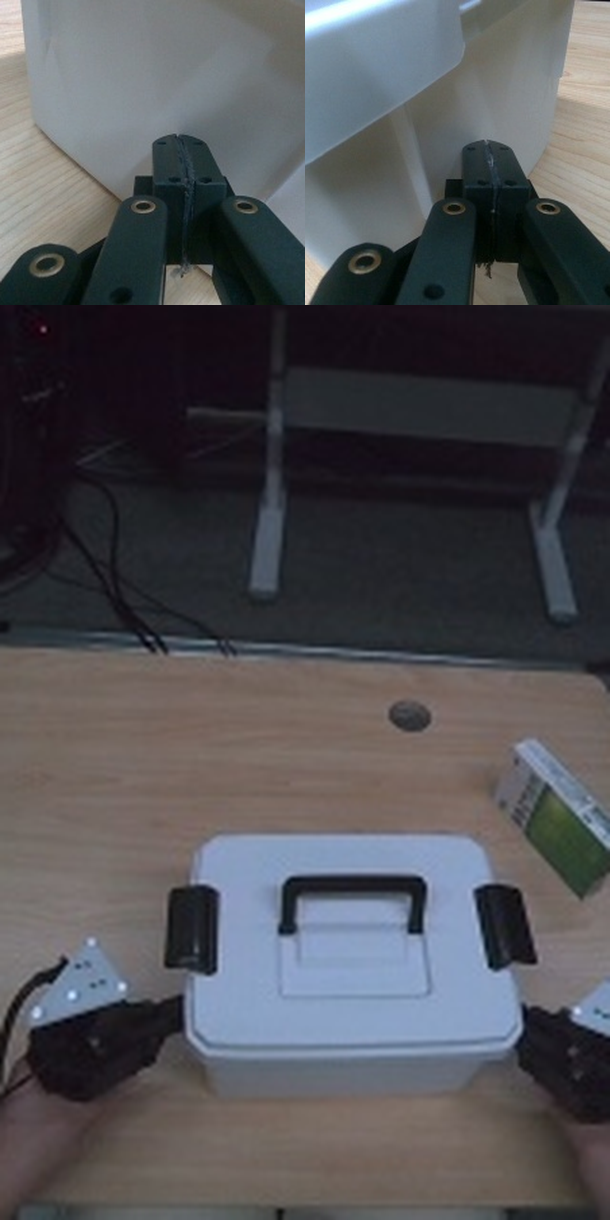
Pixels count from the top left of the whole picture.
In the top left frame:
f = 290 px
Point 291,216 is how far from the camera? 8.5 centimeters
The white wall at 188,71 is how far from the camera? 8.9 centimeters
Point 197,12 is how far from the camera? 7.8 centimeters
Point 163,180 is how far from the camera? 7.8 centimeters
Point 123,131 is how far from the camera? 10.8 centimeters
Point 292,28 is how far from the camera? 6.6 centimeters
